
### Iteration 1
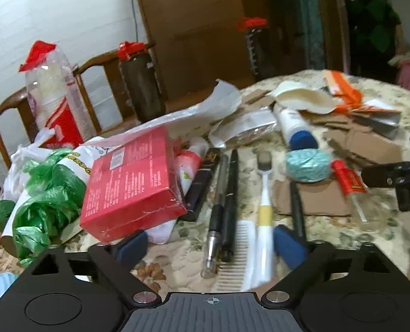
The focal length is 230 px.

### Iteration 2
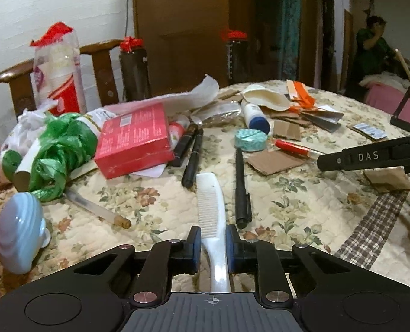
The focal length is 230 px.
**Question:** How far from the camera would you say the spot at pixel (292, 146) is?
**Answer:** ~10.7 in

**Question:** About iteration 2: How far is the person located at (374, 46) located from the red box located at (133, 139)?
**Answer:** ~100.0 in

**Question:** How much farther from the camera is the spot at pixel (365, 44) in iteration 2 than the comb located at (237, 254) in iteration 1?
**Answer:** 56.5 in

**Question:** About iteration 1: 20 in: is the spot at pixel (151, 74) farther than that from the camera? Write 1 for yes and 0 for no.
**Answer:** 0

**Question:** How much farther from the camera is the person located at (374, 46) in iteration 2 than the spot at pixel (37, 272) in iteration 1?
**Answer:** 59.1 in

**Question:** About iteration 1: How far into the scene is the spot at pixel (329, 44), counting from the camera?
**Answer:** ~41.1 in

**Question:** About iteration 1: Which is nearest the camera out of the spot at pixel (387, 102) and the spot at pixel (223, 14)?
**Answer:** the spot at pixel (387, 102)

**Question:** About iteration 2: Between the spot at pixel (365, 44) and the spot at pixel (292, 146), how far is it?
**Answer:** ~91.6 in

